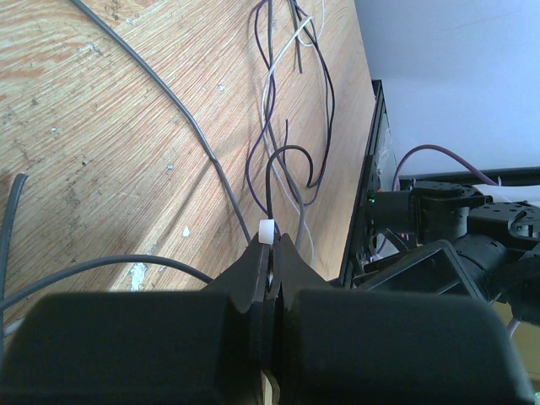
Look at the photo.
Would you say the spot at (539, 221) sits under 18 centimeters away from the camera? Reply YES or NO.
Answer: NO.
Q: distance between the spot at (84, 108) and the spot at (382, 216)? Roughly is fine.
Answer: ~42 centimeters.
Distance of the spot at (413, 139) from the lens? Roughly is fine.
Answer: ~75 centimeters.
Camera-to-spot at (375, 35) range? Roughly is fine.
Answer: ~60 centimeters.
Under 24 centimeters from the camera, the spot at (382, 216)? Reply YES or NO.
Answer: NO.
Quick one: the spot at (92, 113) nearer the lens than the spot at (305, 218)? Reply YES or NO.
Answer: YES.
